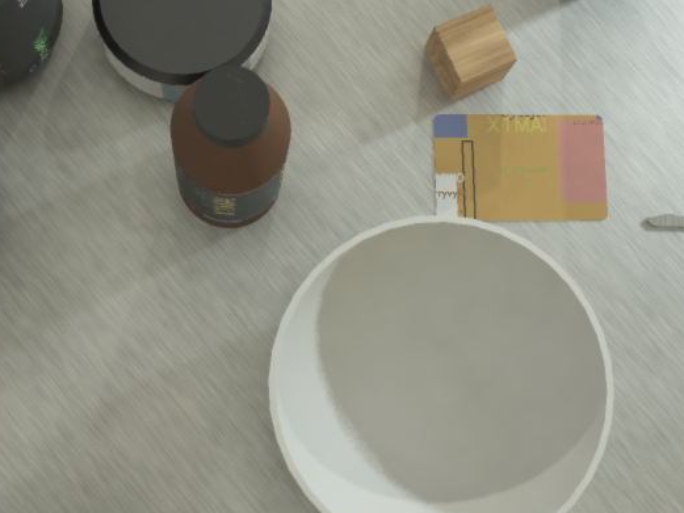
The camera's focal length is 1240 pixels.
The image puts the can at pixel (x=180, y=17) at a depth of 58.1 cm.
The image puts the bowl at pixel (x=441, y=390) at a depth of 59.5 cm.
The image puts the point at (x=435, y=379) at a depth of 59.5 cm.
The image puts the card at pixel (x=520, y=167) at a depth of 62.0 cm.
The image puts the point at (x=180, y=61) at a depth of 57.8 cm.
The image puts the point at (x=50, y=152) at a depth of 60.0 cm.
